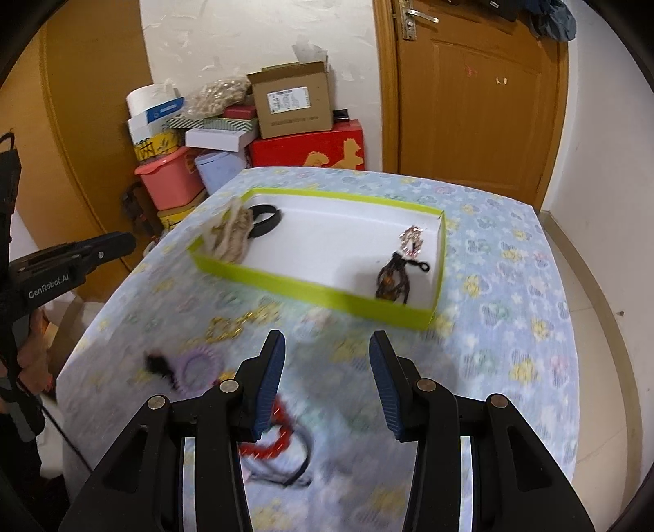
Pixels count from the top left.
(1) How much extra distance from the camera does pixel [474, 162] have compared with pixel [130, 410] in mm? Roughly is fine. Use a full sentence.
Solution: With pixel [130, 410] set to zero depth, pixel [474, 162] sits at 708mm.
(2) How much extra distance from the camera does pixel [408, 240] have compared with pixel [264, 477] in mm? Roughly is fine. Use a full sentence.
Solution: With pixel [264, 477] set to zero depth, pixel [408, 240] sits at 149mm.
(3) Which of pixel [390, 206] and pixel [225, 135] is the camera farther from? Use a full sentence.
Solution: Between pixel [225, 135] and pixel [390, 206], the one that lies farther from the camera is pixel [225, 135].
(4) Work out how far pixel [446, 251] is from the camera's viewpoint. Measure in mm. Roughly is fine. Use a full sentence.
Solution: In this image, the depth of pixel [446, 251] is roughly 269mm.
(5) How far would I have to move to get from pixel [264, 477] to pixel [408, 240] in a straight line in mm? Roughly is fine. Use a full sentence.
Solution: A string stretched from pixel [264, 477] to pixel [408, 240] would measure 277mm.
(6) Q: distance between pixel [474, 162] and pixel [446, 251] in mm? Roughly is fine. Use a full sentence.
Solution: The actual distance between pixel [474, 162] and pixel [446, 251] is close to 912mm.
